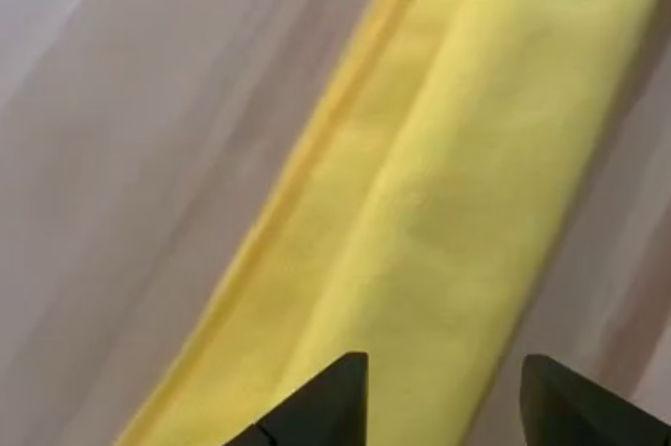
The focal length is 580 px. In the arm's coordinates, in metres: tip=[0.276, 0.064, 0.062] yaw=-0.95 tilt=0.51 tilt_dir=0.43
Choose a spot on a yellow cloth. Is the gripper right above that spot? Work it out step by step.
Yellow cloth: at (387, 265)
Going straight down, the gripper lands at: (409, 379)
Offset right in the picture ≈ -0.007 m
Offset up in the picture ≈ 0.036 m
Picture right, in the arm's axes = (cos(yaw), sin(yaw)) = (cos(-0.95), sin(-0.95)) = (0.582, -0.813)
Picture up, in the arm's axes = (-sin(yaw), cos(yaw)) = (0.813, 0.582)
Move = offset right × picture right + offset up × picture up = -0.007 × (0.582, -0.813) + 0.036 × (0.813, 0.582) = (0.025, 0.027) m
New position = tip + move = (0.276, 0.064) + (0.025, 0.027) = (0.301, 0.091) m
Length of the move = √(0.025² + 0.027²) = 0.037 m
Lined up (within 0.02 m)? 0.037 ≥ 0.02, so no
